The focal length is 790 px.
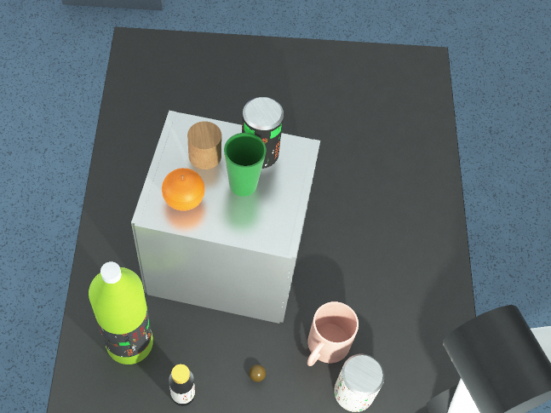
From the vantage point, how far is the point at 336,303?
143.4cm

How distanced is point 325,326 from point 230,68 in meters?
0.66

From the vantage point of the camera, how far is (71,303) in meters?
1.51

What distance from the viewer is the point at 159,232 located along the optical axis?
128.6cm

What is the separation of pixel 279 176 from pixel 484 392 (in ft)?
1.89

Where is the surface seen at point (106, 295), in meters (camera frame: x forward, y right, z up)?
(1.232, -0.266, -0.139)

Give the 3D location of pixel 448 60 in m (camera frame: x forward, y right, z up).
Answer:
(1.875, 0.408, 0.344)

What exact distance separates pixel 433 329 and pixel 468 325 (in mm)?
636

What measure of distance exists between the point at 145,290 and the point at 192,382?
0.24 meters

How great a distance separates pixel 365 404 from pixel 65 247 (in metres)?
1.29

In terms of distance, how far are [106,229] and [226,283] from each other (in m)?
0.33

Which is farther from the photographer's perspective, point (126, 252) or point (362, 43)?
point (362, 43)

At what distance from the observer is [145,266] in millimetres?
1413

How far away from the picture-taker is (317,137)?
1740 millimetres

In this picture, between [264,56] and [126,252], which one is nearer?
[126,252]

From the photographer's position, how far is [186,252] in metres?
1.33

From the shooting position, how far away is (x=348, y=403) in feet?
4.60

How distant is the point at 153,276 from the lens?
144.4 cm

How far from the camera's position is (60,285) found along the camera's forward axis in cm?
232.3

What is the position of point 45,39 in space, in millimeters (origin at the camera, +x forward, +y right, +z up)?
(2791, -820, 595)
